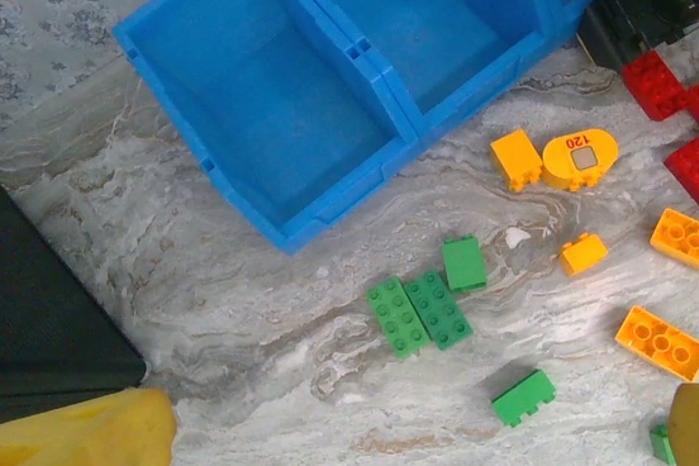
Prompt: Scanning the image from left to right, would you reach the orange-yellow brick at (646, 333) after or before the gripper?
Response: After

Prompt: If the orange-yellow brick at (646, 333) were nudged toward the picture's centre line, which way would it travel, right or left?
Response: Left

Prompt: If the robot turns its camera a little to the left, does the yellow brick at (681, 238) move toward the middle of the view?
Response: No

